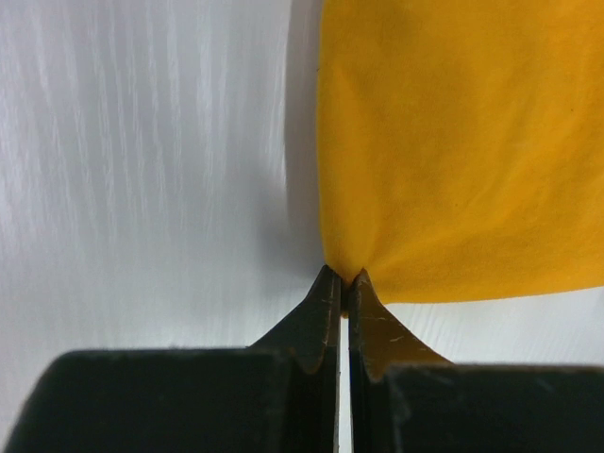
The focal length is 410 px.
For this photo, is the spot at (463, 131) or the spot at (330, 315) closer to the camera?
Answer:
spot at (330, 315)
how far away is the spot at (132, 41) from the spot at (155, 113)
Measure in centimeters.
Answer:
1.8
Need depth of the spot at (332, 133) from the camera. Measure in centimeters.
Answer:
12.6
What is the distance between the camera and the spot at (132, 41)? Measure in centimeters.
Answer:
10.4
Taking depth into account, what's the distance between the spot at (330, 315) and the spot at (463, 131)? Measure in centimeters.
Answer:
7.8
